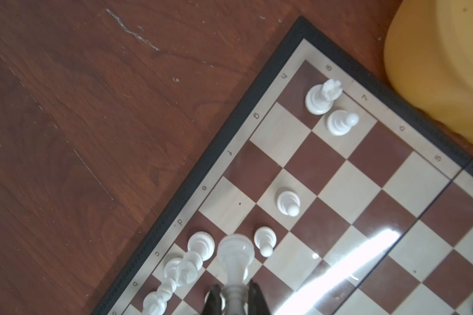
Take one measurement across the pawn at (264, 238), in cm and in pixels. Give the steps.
Actual span ≈ 1.9 cm
Edge pixels: (258, 228), (272, 251)
Span in pixels = sqrt((272 - 258)^2 + (251 - 228)^2) = 27 px
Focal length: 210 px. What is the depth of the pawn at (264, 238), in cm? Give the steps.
Distance = focal length * actual span / span in pixels = 210 * 1.9 / 27 = 14.8 cm
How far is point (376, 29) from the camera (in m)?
0.16
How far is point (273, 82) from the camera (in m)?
0.15
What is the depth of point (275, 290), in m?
0.17
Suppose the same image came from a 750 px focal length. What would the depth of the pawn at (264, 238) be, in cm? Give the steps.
Distance = focal length * actual span / span in pixels = 750 * 1.9 / 27 = 52.8 cm
